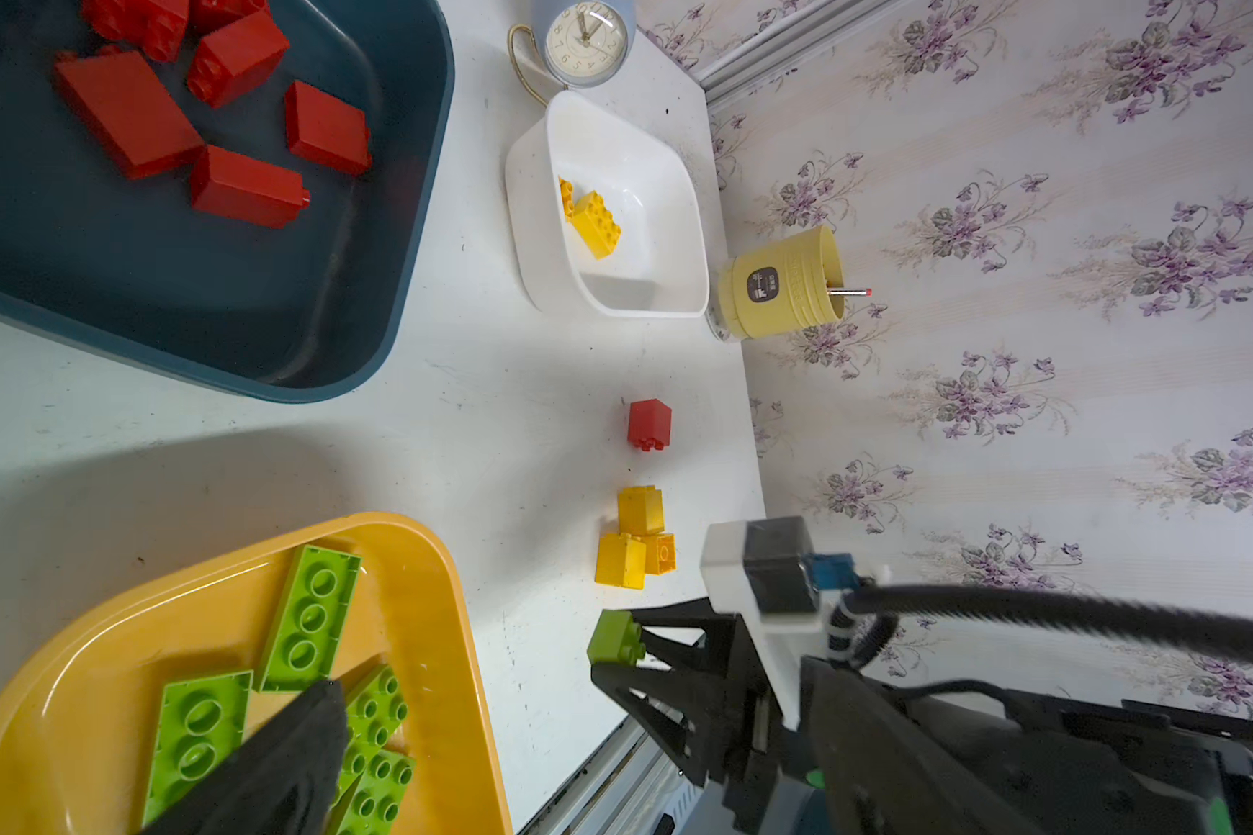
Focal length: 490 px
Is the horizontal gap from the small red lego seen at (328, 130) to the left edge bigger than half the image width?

no

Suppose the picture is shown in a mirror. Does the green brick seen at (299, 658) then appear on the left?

no

